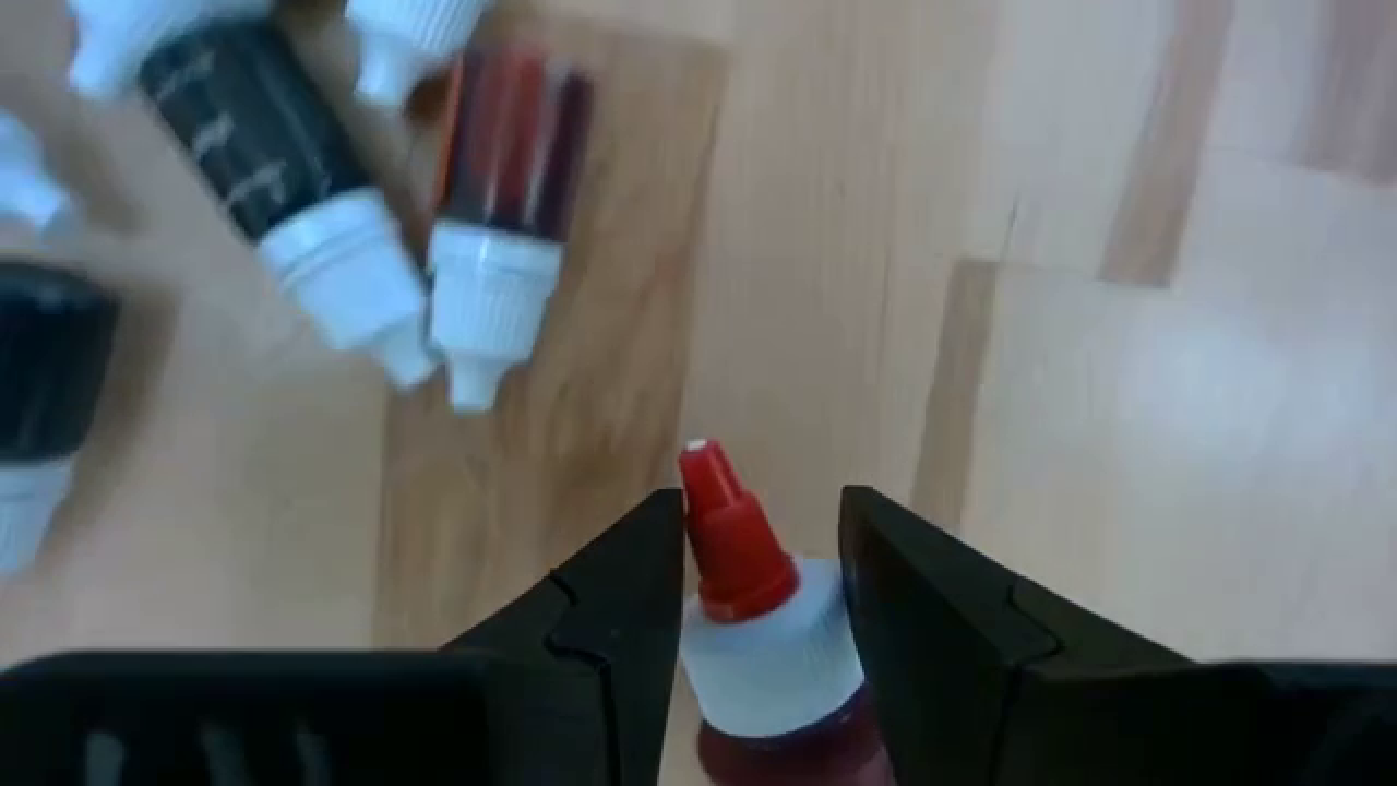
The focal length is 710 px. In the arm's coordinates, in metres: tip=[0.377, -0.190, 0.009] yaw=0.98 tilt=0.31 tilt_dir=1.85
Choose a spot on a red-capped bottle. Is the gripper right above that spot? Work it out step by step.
Red-capped bottle: at (743, 601)
Where the gripper would land: (768, 522)
Offset right in the picture: about -0.006 m
Offset up in the picture: about -0.009 m
Picture right, in the arm's axes = (cos(yaw), sin(yaw)) = (cos(0.98), sin(0.98)) = (0.557, 0.830)
Picture up, in the arm's axes = (-sin(yaw), cos(yaw)) = (-0.830, 0.557)
Move = offset right * picture right + offset up * picture up = -0.006 * (0.557, 0.830) + (-0.009) * (-0.830, 0.557) = (0.004, -0.010) m
New position = tip + move = (0.377, -0.190) + (0.004, -0.010) = (0.381, -0.200) m
Length of the move = sqrt(0.004^2 + (-0.010)^2) = 0.011 m
Lined up (within 0.02 m)? 0.011 < 0.02, so yes
